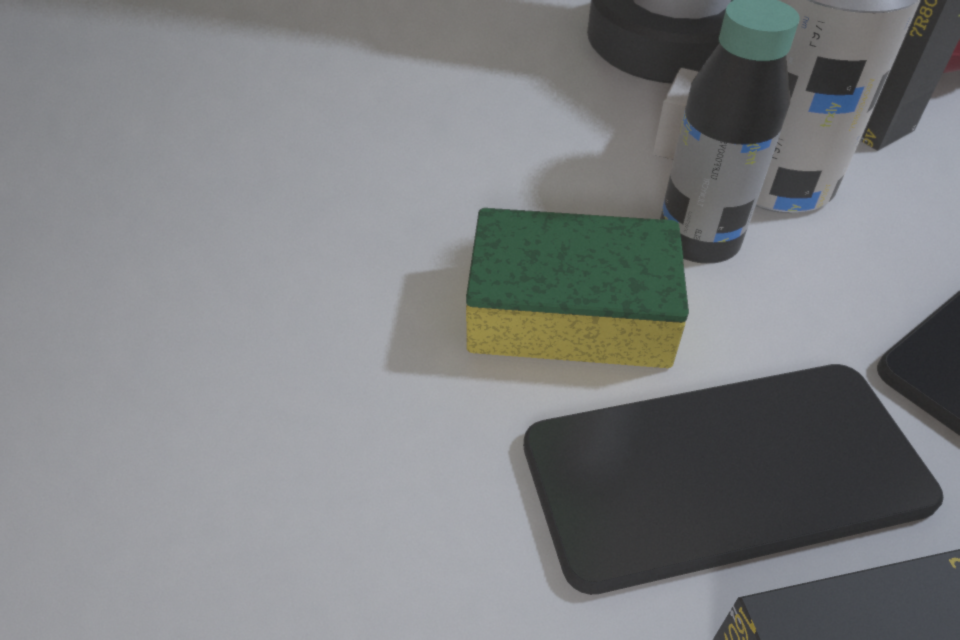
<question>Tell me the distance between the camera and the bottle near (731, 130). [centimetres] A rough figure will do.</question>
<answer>35 cm from the camera.</answer>
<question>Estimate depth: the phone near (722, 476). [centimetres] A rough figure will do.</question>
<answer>It's roughly 32 cm from the lens.</answer>
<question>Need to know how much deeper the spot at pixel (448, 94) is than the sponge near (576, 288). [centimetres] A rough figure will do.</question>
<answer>The spot at pixel (448, 94) sits 17 cm further back.</answer>
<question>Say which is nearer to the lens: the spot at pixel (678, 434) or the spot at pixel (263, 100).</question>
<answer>The spot at pixel (678, 434) sits closer.</answer>
